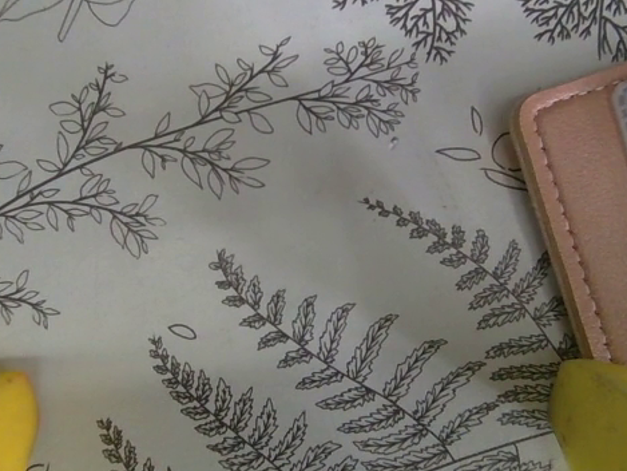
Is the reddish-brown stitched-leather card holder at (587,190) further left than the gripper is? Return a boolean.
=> False
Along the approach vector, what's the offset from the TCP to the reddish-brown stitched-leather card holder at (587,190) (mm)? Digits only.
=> 13
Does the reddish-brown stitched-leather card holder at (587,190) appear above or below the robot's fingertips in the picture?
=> Above
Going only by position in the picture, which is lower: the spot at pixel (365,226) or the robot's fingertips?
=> The robot's fingertips
